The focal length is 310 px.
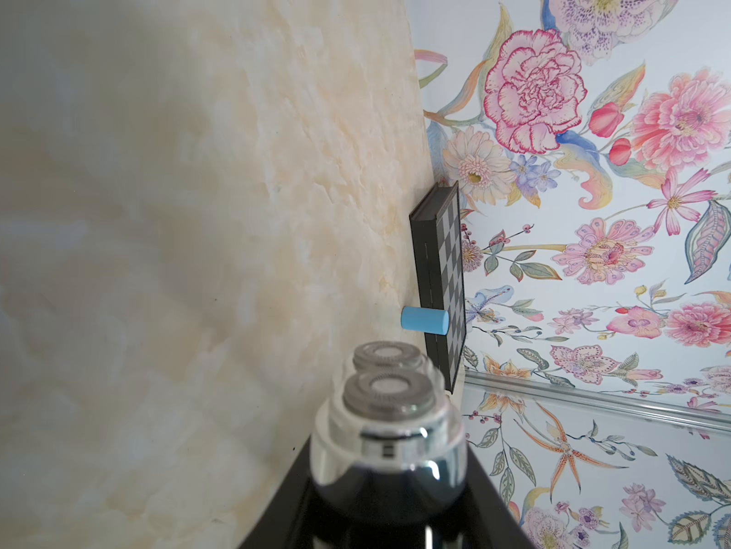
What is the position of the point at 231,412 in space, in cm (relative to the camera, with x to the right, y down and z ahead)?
(-7.3, 7.1, 17.6)

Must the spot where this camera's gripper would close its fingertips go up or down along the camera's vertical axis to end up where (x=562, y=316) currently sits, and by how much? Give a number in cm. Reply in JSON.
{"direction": "down", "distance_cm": 4.0}

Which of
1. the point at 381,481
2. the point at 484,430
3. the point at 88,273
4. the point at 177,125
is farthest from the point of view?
the point at 484,430

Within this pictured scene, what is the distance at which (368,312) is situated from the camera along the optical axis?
0.32 m

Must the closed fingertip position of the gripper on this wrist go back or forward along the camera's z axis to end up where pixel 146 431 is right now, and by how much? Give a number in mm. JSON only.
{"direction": "forward", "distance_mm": 43}

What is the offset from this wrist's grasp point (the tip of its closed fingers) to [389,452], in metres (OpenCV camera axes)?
(-0.002, -0.016, -0.035)

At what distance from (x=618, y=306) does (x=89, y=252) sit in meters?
0.78

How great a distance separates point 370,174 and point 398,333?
19.0 cm

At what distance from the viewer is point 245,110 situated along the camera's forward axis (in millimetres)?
174

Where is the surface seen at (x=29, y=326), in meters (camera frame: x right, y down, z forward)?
(-0.107, 0.015, 0.107)

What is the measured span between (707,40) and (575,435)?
0.82m

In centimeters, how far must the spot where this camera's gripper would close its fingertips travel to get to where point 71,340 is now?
11.5

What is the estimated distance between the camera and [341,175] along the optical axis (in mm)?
264

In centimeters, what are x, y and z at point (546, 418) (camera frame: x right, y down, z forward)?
(51.1, 37.9, 83.6)

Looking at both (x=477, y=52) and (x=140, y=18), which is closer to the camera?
(x=140, y=18)

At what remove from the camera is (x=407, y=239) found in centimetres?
41.4

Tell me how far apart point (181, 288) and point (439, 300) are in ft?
1.21

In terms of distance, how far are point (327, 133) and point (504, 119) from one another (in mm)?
332

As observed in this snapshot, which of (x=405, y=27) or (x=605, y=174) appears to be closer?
(x=405, y=27)

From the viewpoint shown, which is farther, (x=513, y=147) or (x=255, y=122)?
(x=513, y=147)

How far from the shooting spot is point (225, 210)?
0.17m

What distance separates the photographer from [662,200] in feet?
1.42

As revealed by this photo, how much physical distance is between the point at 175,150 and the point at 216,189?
24 mm

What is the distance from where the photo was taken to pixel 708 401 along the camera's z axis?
26.80 inches

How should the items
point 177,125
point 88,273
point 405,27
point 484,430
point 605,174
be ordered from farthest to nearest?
point 484,430 > point 605,174 > point 405,27 > point 177,125 > point 88,273

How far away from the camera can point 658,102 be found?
36.2cm

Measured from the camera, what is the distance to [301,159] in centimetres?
21.8
